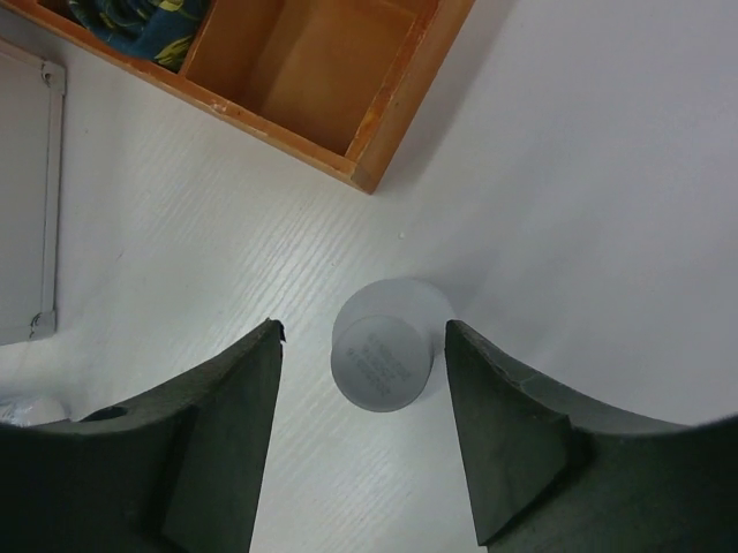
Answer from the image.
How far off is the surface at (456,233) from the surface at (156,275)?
about 6.5 inches

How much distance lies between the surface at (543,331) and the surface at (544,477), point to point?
about 6.1 inches

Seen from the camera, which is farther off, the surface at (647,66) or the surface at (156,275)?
the surface at (156,275)

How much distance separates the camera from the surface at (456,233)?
about 8.6 inches

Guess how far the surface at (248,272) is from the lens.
about 9.4 inches

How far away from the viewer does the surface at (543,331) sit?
about 8.3 inches

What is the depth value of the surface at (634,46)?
about 7.9 inches

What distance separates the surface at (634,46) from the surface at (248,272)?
about 8.4 inches

